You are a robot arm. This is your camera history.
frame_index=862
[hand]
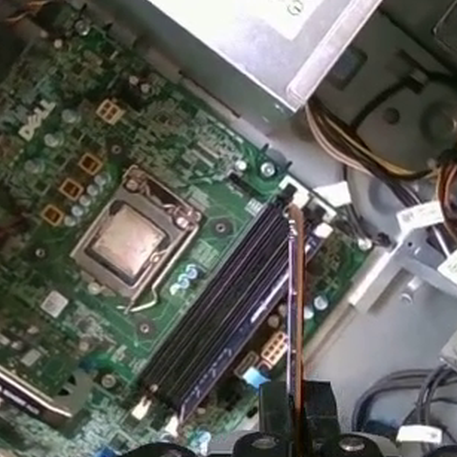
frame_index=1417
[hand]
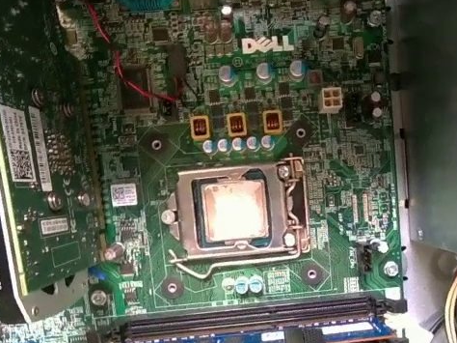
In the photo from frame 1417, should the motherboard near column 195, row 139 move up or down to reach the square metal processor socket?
Down.
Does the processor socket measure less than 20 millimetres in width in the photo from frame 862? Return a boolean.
False
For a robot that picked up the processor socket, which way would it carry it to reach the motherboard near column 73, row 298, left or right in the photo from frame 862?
Left.
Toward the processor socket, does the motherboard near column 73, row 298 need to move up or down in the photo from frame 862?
Up.
